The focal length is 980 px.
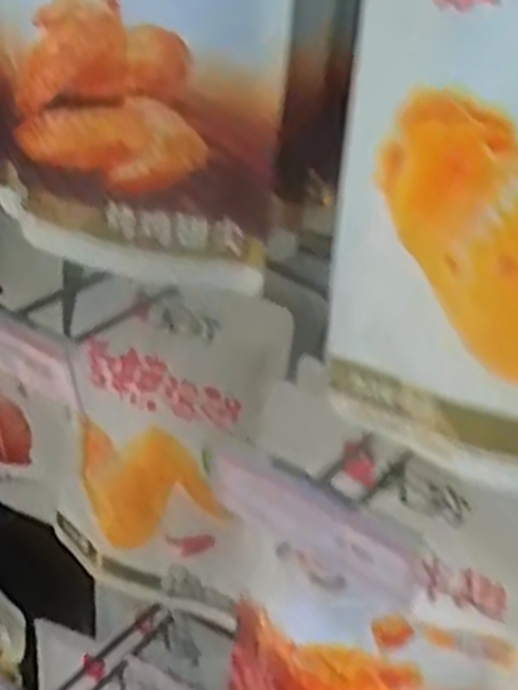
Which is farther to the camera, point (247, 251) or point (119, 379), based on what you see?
point (119, 379)

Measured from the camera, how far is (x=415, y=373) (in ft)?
1.102

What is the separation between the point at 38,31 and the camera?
1.429ft

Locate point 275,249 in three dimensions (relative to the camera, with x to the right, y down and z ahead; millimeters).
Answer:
(8, -47, 472)

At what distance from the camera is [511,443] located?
331 mm

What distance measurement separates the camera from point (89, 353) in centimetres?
66.9

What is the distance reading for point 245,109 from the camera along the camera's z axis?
1.323 feet

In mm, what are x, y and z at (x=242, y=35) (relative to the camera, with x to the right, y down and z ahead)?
(-7, -127, 394)

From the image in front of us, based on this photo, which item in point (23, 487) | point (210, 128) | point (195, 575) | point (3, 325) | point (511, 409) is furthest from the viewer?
point (23, 487)

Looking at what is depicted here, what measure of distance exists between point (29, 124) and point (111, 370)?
0.252 meters

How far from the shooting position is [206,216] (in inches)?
17.02

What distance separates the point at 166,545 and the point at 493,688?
25.9 centimetres

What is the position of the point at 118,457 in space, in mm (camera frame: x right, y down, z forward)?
(-99, 79, 688)

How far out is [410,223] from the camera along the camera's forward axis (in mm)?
320

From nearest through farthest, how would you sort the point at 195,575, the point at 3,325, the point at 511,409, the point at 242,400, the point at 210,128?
1. the point at 511,409
2. the point at 210,128
3. the point at 3,325
4. the point at 242,400
5. the point at 195,575

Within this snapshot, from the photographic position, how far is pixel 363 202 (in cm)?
32.8

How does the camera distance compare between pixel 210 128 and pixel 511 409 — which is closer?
pixel 511 409

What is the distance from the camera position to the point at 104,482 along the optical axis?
0.710 m

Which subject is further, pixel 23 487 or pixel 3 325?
pixel 23 487

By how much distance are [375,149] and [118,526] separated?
0.463 meters

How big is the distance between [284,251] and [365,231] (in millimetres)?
149

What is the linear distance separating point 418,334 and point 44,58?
22.1 cm
